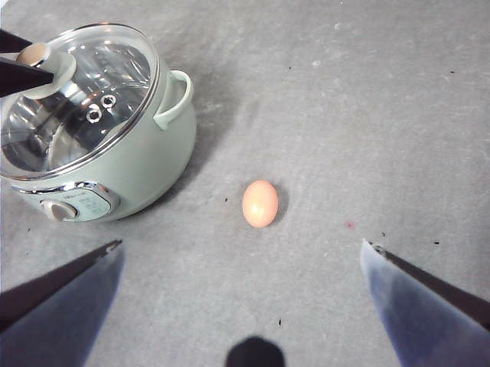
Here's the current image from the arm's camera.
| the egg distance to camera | 0.396 metres |
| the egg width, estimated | 0.042 metres |
